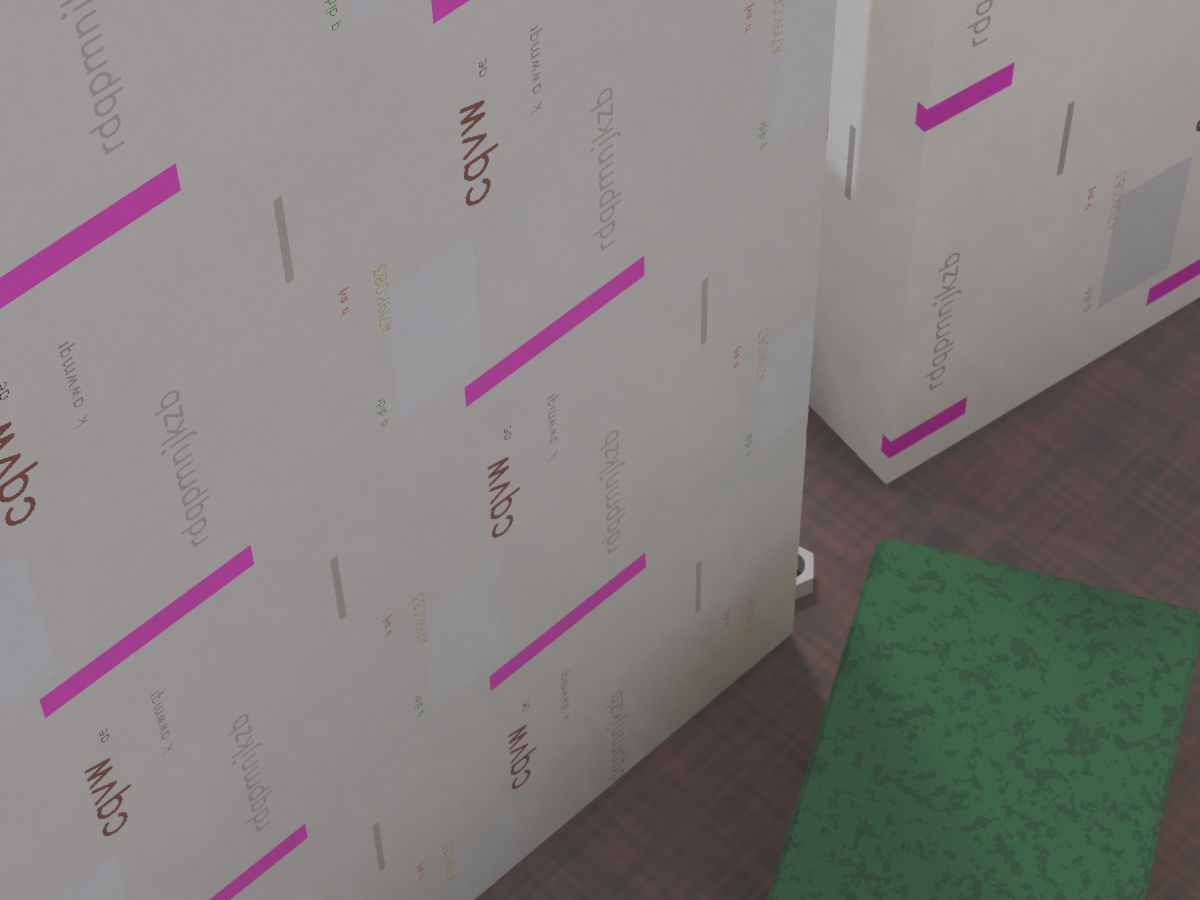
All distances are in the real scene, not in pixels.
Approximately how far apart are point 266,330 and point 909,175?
0.167 m

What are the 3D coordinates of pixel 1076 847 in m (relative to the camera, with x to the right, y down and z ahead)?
(0.077, 0.064, 0.450)

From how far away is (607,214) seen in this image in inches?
15.11

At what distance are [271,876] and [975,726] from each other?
0.120 metres

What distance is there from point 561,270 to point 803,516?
0.165 metres

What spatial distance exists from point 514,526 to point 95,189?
0.128 metres

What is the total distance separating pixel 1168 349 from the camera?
0.562 metres

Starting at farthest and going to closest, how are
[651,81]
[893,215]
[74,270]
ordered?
[893,215] > [651,81] > [74,270]

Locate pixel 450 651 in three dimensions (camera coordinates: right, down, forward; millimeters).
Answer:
(-23, 31, 426)

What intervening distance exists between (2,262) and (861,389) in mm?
258

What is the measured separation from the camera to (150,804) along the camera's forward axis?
388 mm

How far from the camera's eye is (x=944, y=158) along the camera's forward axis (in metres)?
0.474

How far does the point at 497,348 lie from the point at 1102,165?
0.551 feet

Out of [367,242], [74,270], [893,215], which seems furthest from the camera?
[893,215]

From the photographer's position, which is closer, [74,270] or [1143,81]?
[74,270]

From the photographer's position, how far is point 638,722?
0.494 metres

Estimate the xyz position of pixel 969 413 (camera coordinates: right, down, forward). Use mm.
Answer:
(72, -7, 543)

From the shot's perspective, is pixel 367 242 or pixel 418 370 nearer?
pixel 367 242

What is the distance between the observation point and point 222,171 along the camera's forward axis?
1.040 ft

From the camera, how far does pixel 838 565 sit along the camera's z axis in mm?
531

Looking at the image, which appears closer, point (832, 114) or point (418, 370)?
point (418, 370)

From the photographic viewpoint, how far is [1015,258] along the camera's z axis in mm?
512

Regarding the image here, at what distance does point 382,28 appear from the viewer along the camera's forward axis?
1.059 ft
